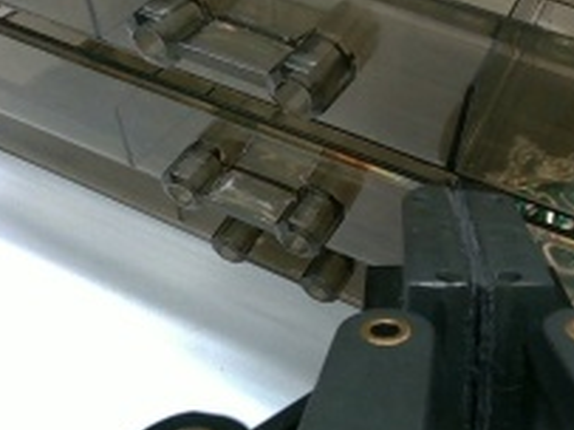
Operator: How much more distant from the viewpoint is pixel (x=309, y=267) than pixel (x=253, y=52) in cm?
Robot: 5.0 cm
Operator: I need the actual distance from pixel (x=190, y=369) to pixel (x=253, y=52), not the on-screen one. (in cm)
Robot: 9.2 cm
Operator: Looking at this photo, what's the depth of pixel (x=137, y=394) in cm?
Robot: 15.4 cm
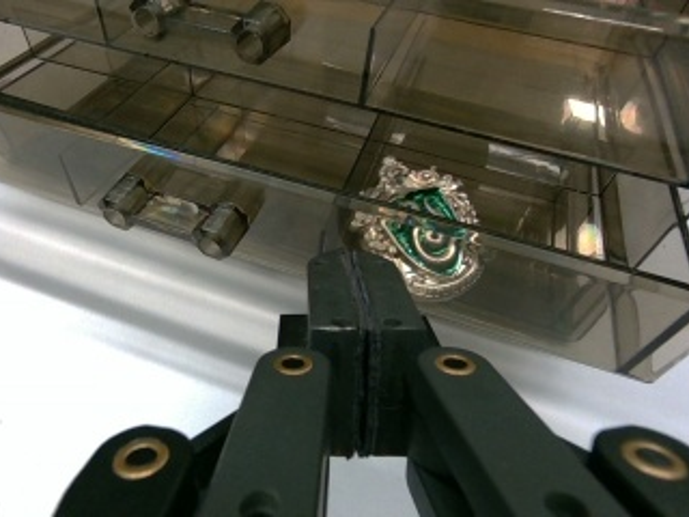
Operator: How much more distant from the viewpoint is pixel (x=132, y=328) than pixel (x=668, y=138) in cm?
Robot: 4.0 cm
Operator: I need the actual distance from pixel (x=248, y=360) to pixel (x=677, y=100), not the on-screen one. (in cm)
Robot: 12.3 cm
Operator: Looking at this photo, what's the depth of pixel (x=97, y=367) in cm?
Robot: 13.5 cm
